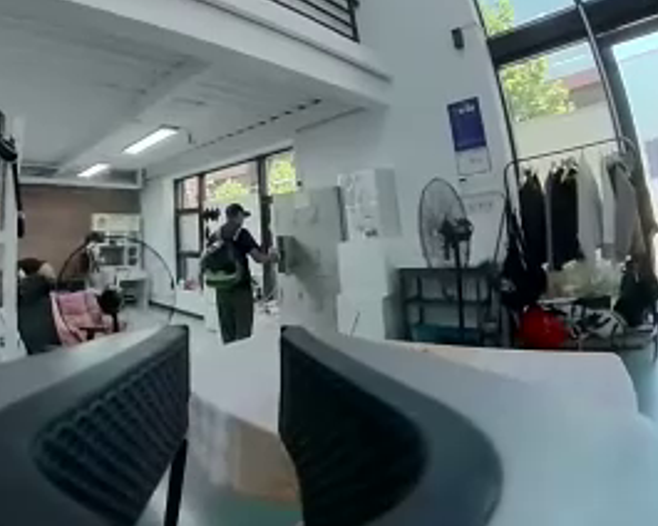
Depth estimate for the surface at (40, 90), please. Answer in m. 2.594 metres
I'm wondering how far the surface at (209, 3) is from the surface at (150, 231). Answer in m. 5.313 metres
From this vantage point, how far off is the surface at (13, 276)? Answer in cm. 136.4 centimetres
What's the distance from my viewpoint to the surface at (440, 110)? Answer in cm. 338.5 centimetres
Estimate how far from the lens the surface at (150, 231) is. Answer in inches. 252.1 inches
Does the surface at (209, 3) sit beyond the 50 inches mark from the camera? yes
